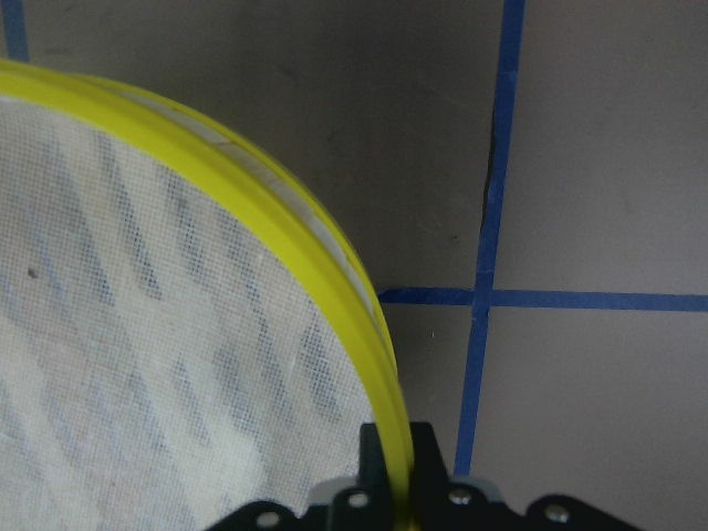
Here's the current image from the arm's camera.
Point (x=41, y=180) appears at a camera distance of 17 cm.
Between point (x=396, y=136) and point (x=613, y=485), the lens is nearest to point (x=396, y=136).
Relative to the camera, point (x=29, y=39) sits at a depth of 24 cm.
